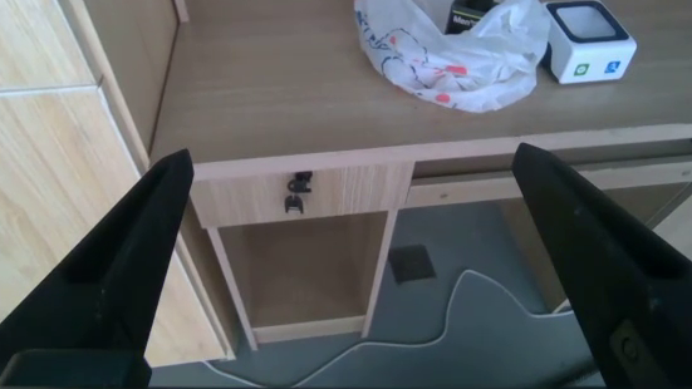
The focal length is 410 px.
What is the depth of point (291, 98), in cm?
53.9
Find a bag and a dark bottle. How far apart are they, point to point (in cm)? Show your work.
Bag: at (467, 70), depth ≈ 49.0 cm
Dark bottle: at (470, 6), depth ≈ 50.0 cm
Offset in the image plane ≈ 8.3 cm
Depth offset = 50.0 - 49.0 = 1.0 cm
Straight-line distance = sqrt(offset in the image plane^2 + depth offset^2) = sqrt(8.3^2 + 1.0^2) = 8.4 cm
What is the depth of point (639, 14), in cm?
69.3
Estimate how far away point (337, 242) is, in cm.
107.3
